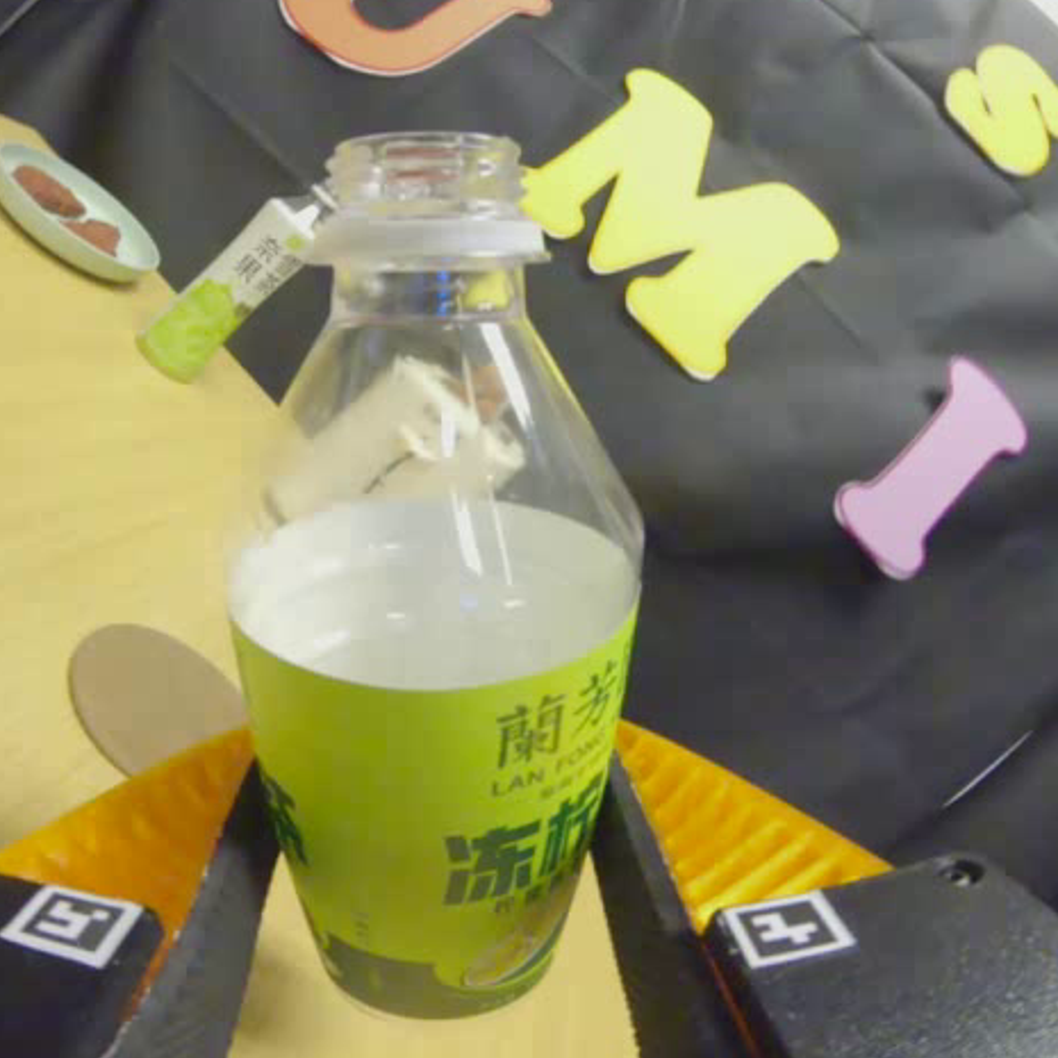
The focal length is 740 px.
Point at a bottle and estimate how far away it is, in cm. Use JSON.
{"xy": [437, 542], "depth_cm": 8.9}
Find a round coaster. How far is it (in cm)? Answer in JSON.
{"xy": [155, 701], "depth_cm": 29.1}
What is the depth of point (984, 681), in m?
0.629
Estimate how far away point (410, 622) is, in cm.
8.7
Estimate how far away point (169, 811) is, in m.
0.099
